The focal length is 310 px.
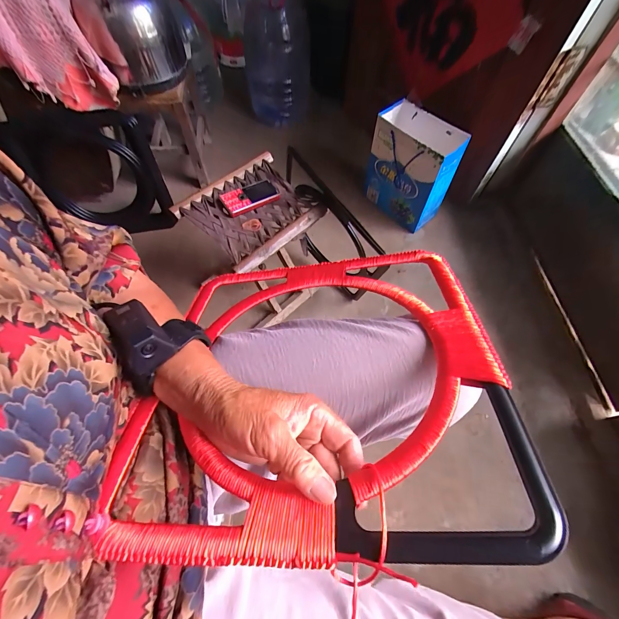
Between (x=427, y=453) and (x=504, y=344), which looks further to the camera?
(x=504, y=344)

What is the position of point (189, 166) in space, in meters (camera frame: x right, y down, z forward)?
(-0.420, -0.500, 1.087)

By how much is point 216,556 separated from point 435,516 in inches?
24.62

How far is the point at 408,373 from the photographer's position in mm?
290

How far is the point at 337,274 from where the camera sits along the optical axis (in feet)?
1.353

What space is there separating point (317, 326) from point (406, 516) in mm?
565

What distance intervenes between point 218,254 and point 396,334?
883 mm

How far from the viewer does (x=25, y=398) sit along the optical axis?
0.172 meters

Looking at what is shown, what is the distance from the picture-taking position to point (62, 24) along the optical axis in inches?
25.31

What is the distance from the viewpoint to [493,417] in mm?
737

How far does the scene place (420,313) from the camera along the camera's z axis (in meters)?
0.328

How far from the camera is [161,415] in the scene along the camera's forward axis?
0.292 metres

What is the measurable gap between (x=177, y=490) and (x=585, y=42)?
1.069 meters

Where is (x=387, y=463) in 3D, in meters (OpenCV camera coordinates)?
(0.057, 0.111, 0.225)

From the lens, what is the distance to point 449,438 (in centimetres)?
74.2

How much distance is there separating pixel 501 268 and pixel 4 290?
1.052 metres

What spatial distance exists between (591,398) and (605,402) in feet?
0.157

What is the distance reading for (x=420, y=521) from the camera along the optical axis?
65.1 centimetres

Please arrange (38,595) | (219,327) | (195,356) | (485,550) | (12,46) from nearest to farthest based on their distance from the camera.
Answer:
1. (38,595)
2. (485,550)
3. (195,356)
4. (219,327)
5. (12,46)

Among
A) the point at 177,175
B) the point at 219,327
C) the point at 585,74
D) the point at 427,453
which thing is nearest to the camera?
the point at 427,453

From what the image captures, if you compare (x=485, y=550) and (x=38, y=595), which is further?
(x=485, y=550)

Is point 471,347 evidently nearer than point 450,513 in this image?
Yes

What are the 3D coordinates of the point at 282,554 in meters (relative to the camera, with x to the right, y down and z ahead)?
(-0.017, 0.156, 0.198)
